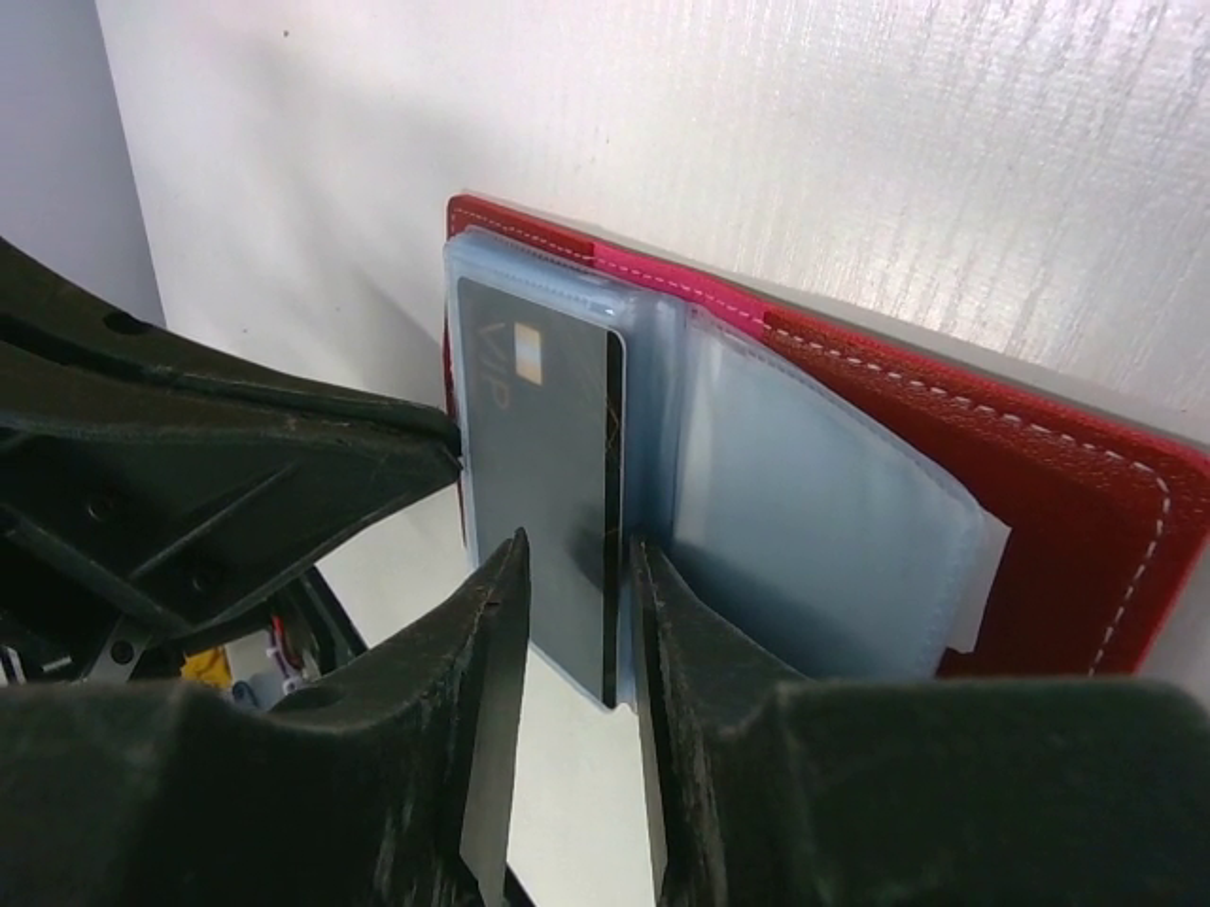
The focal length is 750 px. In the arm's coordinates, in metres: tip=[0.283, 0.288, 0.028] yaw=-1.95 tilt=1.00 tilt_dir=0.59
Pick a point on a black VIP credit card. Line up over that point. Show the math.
Black VIP credit card: at (543, 373)
Spot straight below the gripper: (593, 550)
Gap right in the picture ≈ -0.012 m
Gap up in the picture ≈ 0.035 m
Picture right, in the arm's axes = (cos(yaw), sin(yaw)) = (cos(-1.95), sin(-1.95)) = (-0.370, -0.929)
Picture up, in the arm's axes = (-sin(yaw), cos(yaw)) = (0.929, -0.370)
Move = gap right × picture right + gap up × picture up = -0.012 × (-0.370, -0.929) + 0.035 × (0.929, -0.370) = (0.037, -0.002) m
New position = tip + move = (0.283, 0.288) + (0.037, -0.002) = (0.320, 0.286) m
Length of the move = √(0.037² + (-0.002)²) = 0.037 m
Lined up to begin with (within 0.02 m)? 0.037 ≥ 0.02, so no
